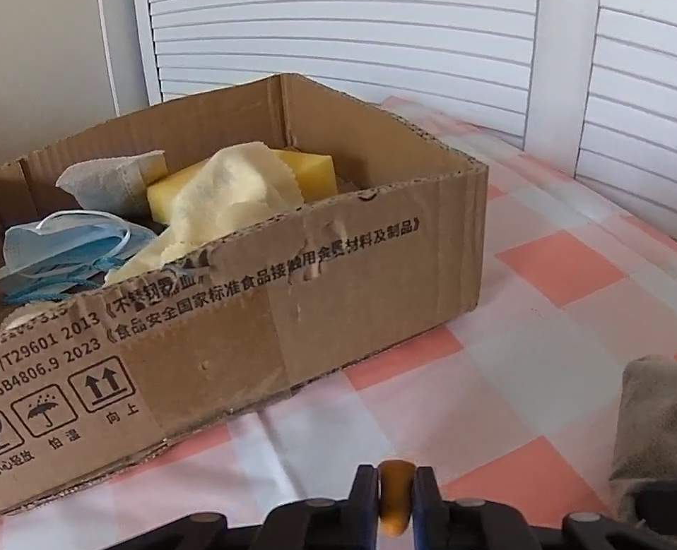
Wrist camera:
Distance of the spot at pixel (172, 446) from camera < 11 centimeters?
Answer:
no
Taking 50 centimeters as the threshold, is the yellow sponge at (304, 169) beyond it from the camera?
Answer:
no
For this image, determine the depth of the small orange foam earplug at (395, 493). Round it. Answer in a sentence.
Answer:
Relative to the camera, the small orange foam earplug at (395, 493) sits at a depth of 12 centimeters.
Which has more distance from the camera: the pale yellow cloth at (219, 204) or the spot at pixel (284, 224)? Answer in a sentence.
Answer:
Depth comparison of the spot at pixel (284, 224) and the pale yellow cloth at (219, 204): the farther is the pale yellow cloth at (219, 204).
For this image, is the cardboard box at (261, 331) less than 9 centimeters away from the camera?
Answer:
no
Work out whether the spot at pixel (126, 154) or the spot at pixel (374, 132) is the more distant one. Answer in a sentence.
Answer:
Of the two, the spot at pixel (126, 154) and the spot at pixel (374, 132), the farther is the spot at pixel (126, 154).
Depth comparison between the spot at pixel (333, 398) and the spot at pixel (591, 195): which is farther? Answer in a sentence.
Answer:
In this photo, of the spot at pixel (333, 398) and the spot at pixel (591, 195), the more distant one is the spot at pixel (591, 195).
